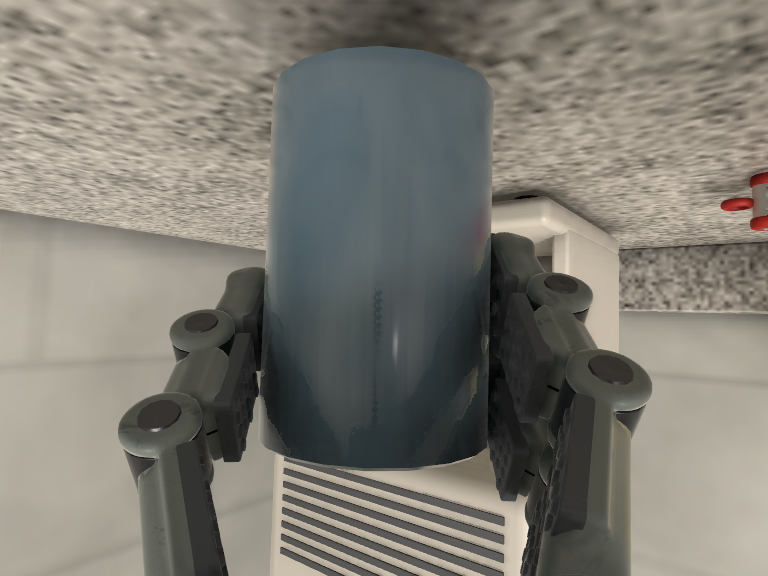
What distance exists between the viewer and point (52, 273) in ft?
1.60

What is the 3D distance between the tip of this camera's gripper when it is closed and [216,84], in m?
0.11

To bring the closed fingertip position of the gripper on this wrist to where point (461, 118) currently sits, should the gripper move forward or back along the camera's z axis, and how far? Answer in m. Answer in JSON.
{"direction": "back", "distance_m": 0.032}

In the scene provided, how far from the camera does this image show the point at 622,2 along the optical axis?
130 mm

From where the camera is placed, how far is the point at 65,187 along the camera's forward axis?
1.149ft

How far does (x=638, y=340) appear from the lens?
1.828ft

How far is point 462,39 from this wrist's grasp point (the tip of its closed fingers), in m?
0.09

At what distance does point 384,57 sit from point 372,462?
0.283 ft

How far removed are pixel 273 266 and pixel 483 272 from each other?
0.05 metres

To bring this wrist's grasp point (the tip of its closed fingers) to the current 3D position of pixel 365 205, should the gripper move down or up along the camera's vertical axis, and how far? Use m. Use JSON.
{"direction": "up", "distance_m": 0.024}

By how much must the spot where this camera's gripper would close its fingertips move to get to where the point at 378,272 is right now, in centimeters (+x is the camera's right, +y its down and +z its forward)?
(0.1, -0.9, -4.1)

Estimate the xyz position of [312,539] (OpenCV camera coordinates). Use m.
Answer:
(-0.058, 0.202, 0.400)

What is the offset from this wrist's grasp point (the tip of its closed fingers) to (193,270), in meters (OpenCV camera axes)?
(-0.232, -0.028, 0.464)

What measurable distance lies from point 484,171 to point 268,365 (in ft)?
0.23

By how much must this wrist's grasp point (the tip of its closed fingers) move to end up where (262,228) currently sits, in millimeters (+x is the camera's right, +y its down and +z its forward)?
(-119, -66, 350)

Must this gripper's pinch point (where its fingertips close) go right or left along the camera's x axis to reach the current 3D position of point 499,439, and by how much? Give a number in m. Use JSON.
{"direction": "right", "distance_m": 0.030}

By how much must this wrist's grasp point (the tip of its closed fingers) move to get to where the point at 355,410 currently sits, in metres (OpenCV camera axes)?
(-0.004, 0.019, -0.042)

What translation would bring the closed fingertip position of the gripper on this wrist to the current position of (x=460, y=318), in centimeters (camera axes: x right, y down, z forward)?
(1.9, 0.1, -3.4)

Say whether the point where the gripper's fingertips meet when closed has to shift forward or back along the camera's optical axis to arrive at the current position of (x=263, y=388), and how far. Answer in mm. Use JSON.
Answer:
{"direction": "back", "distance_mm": 24}

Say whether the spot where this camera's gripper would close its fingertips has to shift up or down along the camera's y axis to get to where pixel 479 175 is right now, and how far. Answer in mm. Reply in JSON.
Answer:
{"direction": "up", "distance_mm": 33}
